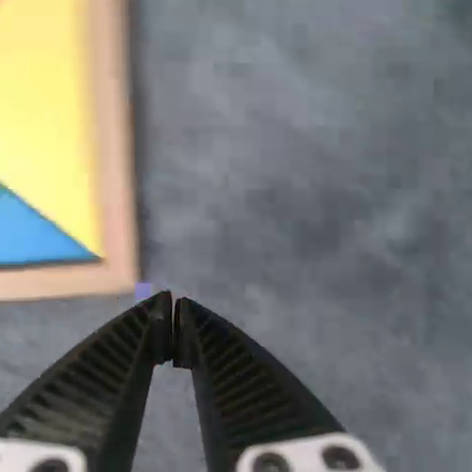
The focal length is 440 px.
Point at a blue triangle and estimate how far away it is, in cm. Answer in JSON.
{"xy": [8, 233], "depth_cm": 13.7}
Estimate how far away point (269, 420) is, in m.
0.083
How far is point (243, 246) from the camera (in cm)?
14.9
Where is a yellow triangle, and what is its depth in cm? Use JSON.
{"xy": [6, 97], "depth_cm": 12.4}
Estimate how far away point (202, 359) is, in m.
0.100
